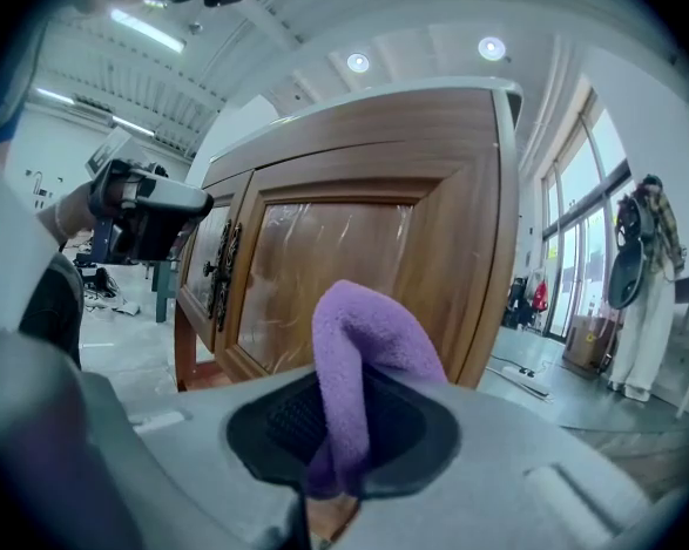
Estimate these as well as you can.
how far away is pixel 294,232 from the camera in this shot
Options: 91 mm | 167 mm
167 mm
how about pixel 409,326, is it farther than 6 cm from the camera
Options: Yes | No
Yes
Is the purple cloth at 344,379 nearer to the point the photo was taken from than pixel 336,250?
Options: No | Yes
Yes
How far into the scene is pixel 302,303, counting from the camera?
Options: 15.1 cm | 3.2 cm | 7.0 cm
15.1 cm
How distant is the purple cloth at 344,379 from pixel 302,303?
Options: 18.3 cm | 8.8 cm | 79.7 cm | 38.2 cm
8.8 cm
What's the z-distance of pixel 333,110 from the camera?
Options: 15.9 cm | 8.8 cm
15.9 cm
